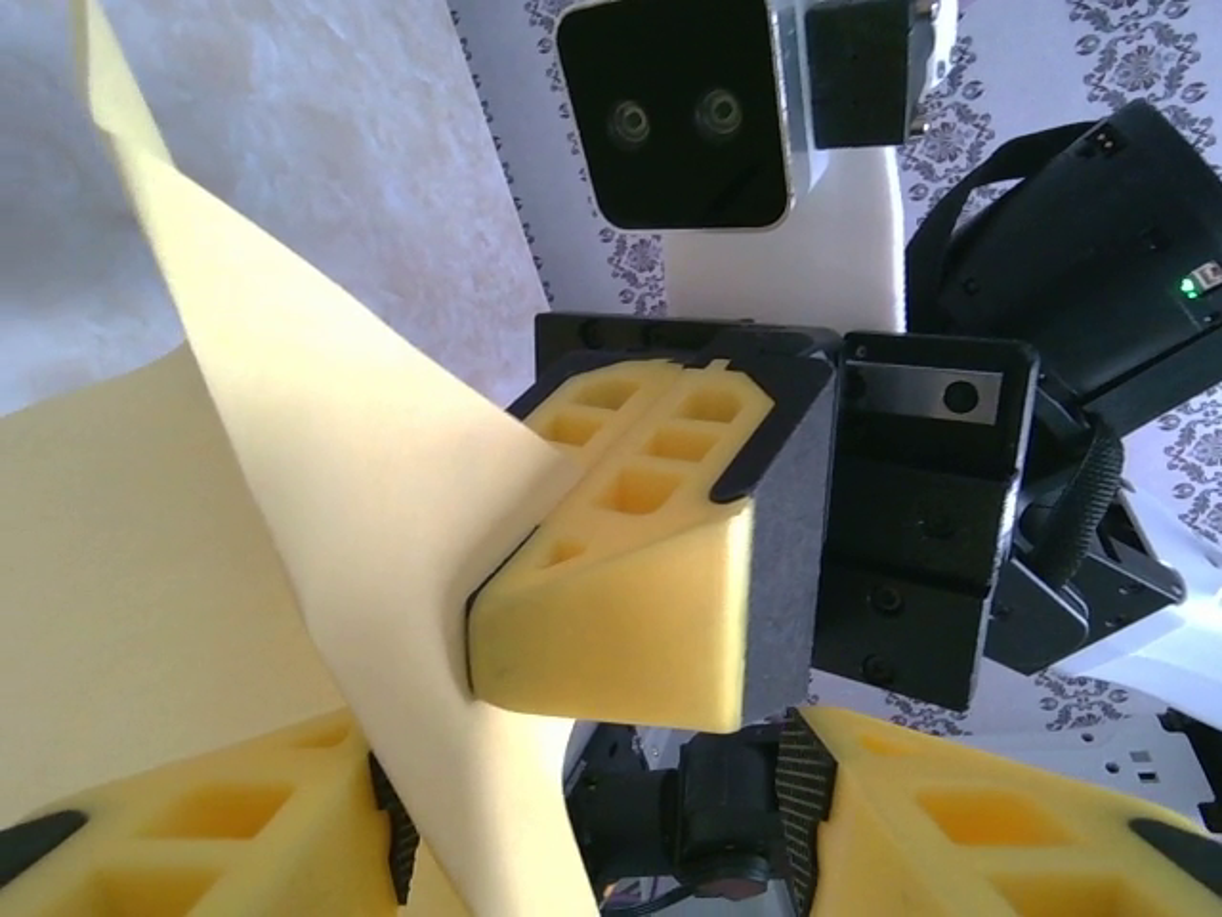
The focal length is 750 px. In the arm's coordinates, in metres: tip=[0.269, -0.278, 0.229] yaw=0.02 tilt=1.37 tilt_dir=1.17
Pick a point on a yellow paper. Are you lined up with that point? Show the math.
Yellow paper: at (392, 486)
Where the gripper would land, going straight down: (488, 756)
Gap right in the picture ≈ -0.033 m
Gap up in the picture ≈ 0.021 m
Picture right, in the arm's axes = (cos(yaw), sin(yaw)) = (cos(0.02), sin(0.02)) = (1.000, 0.020)
Picture up, in the arm's axes = (-sin(yaw), cos(yaw)) = (-0.020, 1.000)
Move = gap right · picture right + gap up · picture up = -0.033 · (1.000, 0.020) + 0.021 · (-0.020, 1.000) = (-0.033, 0.020) m
Goal = tip + move = (0.269, -0.278) + (-0.033, 0.020) = (0.236, -0.258) m
Distance to move = √((-0.033)² + 0.020²) = 0.039 m
Lined up (within 0.02 m)? 0.039 ≥ 0.02, so no
